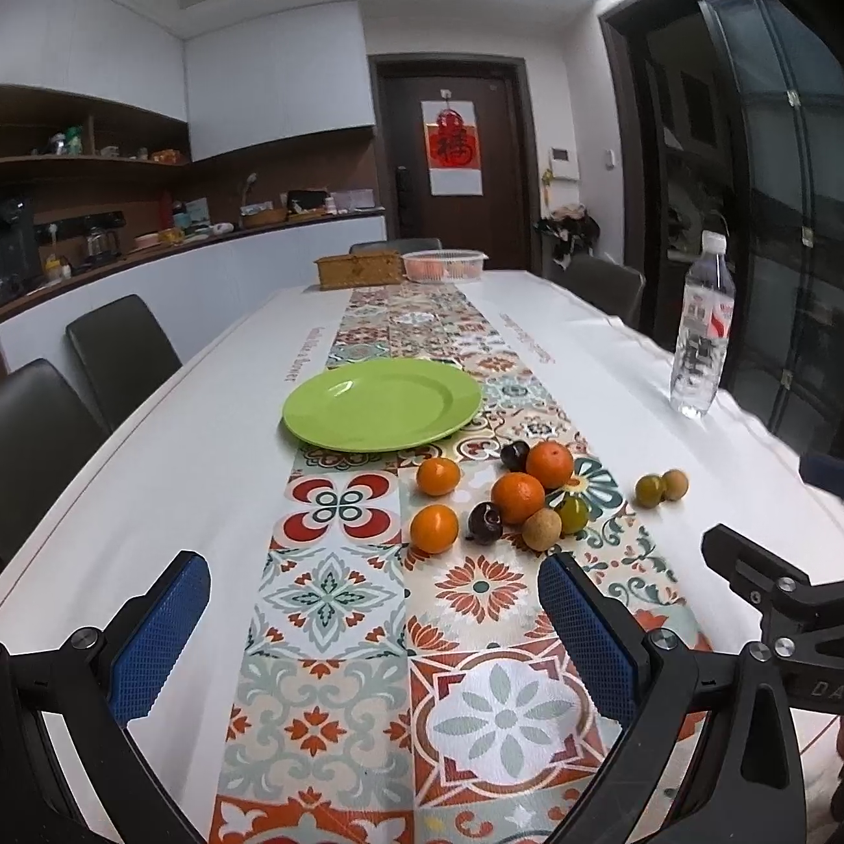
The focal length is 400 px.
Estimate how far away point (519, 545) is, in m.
0.263
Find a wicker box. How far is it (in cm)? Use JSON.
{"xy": [369, 268], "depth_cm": 111.5}
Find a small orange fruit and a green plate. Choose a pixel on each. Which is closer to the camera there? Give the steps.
Small orange fruit: pixel (434, 526), depth ~ 25.8 cm
Green plate: pixel (384, 402), depth ~ 45.7 cm
Depths: 25.8 < 45.7
Closer to the camera: small orange fruit
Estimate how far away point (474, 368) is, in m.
0.532
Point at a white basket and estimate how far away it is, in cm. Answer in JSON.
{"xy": [434, 265], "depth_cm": 108.5}
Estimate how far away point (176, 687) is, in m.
0.186
